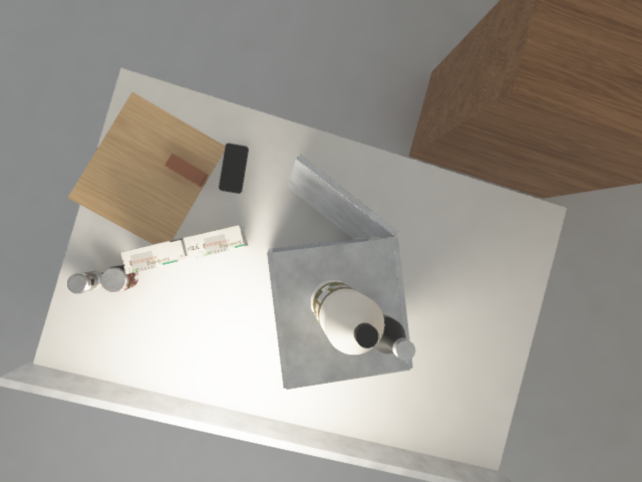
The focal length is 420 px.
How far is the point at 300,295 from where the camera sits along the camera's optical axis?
83.9cm

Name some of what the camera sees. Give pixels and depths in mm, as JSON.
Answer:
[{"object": "phone", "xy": [234, 168], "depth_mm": 1260}, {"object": "can", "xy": [84, 281], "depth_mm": 1093}, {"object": "block", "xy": [186, 170], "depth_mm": 1215}, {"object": "jar", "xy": [118, 279], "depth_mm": 1130}]

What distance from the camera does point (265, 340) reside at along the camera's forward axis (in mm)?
1280

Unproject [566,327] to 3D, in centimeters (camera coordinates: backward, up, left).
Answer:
(-214.9, -44.5, -125.7)

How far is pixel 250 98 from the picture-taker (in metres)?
1.961

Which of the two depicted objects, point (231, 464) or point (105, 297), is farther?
point (231, 464)

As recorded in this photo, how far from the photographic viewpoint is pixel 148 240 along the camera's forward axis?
1239 millimetres

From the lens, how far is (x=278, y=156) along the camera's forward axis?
50.57 inches

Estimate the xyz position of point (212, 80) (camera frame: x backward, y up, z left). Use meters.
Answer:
(-1.941, 0.740, 0.504)

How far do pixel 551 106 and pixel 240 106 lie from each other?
0.900 metres

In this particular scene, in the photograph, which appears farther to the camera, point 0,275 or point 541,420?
point 541,420

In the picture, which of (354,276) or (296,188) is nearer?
(354,276)

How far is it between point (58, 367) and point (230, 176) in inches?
29.15

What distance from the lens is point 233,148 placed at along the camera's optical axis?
1.259m

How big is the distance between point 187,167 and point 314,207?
1.276ft

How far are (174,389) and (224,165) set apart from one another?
68.3 centimetres

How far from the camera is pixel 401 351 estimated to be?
2.052 ft

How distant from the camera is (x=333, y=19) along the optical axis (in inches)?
79.02
